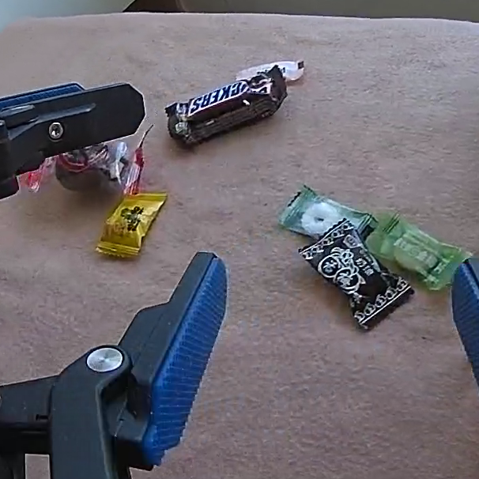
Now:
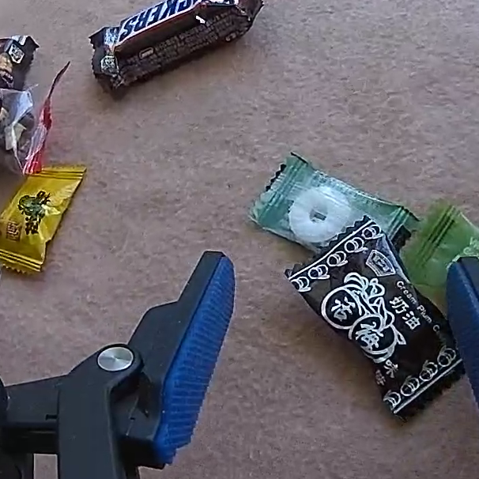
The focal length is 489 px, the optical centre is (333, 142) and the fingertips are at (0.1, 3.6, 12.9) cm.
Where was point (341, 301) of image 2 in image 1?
[329, 262]
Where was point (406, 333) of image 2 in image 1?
[366, 278]
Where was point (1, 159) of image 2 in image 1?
[105, 184]
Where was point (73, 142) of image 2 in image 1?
[156, 177]
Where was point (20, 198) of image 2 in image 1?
[121, 209]
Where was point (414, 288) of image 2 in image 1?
[372, 254]
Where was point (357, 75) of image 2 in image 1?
[346, 140]
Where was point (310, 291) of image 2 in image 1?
[312, 258]
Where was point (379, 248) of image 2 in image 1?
[351, 234]
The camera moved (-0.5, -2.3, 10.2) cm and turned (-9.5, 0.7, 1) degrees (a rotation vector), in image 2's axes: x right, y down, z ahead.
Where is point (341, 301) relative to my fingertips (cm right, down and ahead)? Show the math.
In image 1: (329, 262)
Lens distortion: small
With the camera's turn undone = (329, 262) rotated by (9.5, -0.7, -1) degrees = (325, 179)
Shift in y = 179 − 301 = -122 px
Pixels from centre = 179 − 142 = 37 px
Depth = (focal length × move down − pixels from centre × move ahead) / shift = (489 × (-2.3) − 37 × 10.2) / (-122) = (-1124.7 − 377.4) / (-122) = -1502.1 / (-122) = 12.3 cm
Right of the camera ≈ 0.2 cm
Down from the camera ≈ 4.2 cm
Offset = (right, down, depth) − fingertips = (0.2, 4.2, 12.3) − (0.1, 3.6, 12.9) = (0.1, 0.6, -0.6) cm
If I closed now, would that point be between the fingertips? yes
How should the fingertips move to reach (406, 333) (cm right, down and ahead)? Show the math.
In image 1: (366, 278)
Lens distortion: large, but it has little effect on this depth
With the camera's turn undone = (366, 278) rotated by (9.5, -0.7, -1) degrees = (361, 193)
Shift in y = 193 − 333 = -140 px
Pixels from centre = 193 − 142 = 51 px
Depth = (focal length × move down − pixels from centre × move ahead) / shift = (489 × (-2.3) − 51 × 10.2) / (-140) = (-1124.7 − 520.2) / (-140) = -1644.9 / (-140) = 11.7 cm
Right of the camera ≈ 1.9 cm
Down from the camera ≈ 4.9 cm
Offset = (right, down, depth) − fingertips = (1.9, 4.9, 11.7) − (0.1, 3.6, 12.9) = (1.8, 1.3, -1.2) cm
If I closed now, would that point be between the fingertips? yes
